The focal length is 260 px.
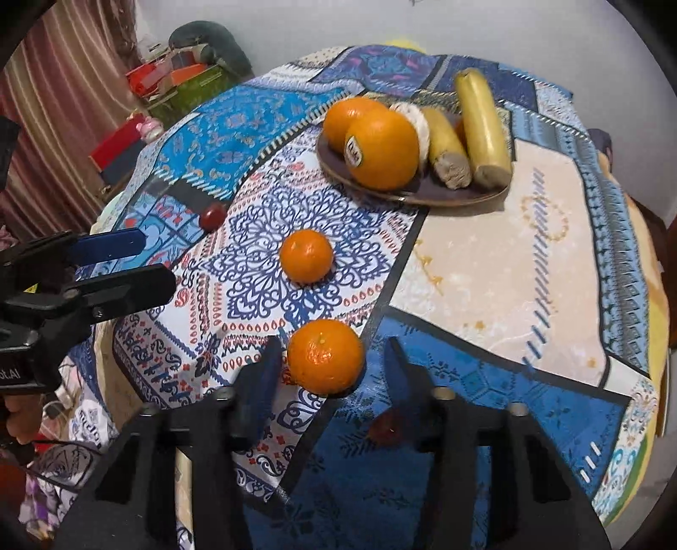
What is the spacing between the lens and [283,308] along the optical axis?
0.158 metres

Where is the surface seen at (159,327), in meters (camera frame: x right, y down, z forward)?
(-0.118, 0.033, 0.152)

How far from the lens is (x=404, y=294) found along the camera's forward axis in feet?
0.491

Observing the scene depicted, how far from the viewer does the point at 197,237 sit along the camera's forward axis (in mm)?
213

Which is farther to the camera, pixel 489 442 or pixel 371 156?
pixel 371 156

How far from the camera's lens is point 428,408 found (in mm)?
72

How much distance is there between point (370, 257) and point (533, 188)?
0.612ft

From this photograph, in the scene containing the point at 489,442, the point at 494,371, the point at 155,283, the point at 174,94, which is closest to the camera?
the point at 489,442

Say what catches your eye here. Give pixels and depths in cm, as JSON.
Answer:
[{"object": "brown plate", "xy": [461, 199], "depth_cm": 16.6}, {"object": "mandarin", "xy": [306, 256], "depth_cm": 15.1}, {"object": "patterned cloth", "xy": [499, 271], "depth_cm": 15.0}]

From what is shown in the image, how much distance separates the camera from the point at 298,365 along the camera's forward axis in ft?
0.374

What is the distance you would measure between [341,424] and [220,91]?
1678mm

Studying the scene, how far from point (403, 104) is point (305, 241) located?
0.163m

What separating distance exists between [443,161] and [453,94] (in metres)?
0.261

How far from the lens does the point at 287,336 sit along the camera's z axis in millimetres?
147

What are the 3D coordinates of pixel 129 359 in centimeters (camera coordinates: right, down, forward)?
(-14.1, 5.5, 13.8)

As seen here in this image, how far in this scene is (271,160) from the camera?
24.4 cm

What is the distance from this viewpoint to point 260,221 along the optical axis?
0.659ft

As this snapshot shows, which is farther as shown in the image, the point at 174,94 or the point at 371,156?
the point at 174,94
